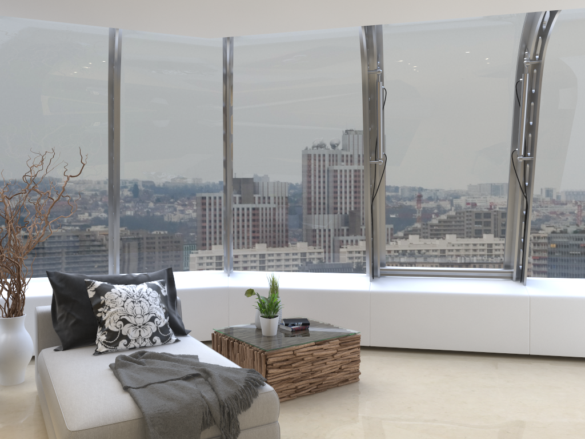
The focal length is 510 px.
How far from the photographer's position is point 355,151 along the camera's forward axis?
5389 millimetres

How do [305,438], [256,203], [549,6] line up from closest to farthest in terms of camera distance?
1. [305,438]
2. [549,6]
3. [256,203]

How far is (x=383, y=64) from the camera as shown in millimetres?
4977

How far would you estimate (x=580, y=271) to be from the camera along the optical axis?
5282 mm

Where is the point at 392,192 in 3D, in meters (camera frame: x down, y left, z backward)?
(-0.29, -1.07, -5.44)

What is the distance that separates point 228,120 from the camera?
208 inches

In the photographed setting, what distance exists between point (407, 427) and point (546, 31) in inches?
135

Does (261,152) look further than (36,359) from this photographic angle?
Yes

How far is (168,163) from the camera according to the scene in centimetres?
550

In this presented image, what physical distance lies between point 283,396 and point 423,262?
2.46 metres

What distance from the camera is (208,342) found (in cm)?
566

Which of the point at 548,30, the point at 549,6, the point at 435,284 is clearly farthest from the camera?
the point at 435,284

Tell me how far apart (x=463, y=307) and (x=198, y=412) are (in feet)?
10.7

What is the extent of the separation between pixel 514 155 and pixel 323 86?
2.04m

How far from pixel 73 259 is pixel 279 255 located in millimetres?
2258

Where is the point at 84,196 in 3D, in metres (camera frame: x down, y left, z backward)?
(-0.24, 2.18, -5.32)

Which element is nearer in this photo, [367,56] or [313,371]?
[313,371]

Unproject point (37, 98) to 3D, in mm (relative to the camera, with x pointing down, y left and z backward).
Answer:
(-1168, 2461, -4899)

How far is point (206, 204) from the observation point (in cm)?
579

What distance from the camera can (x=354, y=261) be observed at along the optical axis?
5761 millimetres

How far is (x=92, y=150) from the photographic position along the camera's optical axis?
5.20 metres

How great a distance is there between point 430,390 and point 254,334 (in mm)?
1508

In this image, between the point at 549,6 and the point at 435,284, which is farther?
the point at 435,284
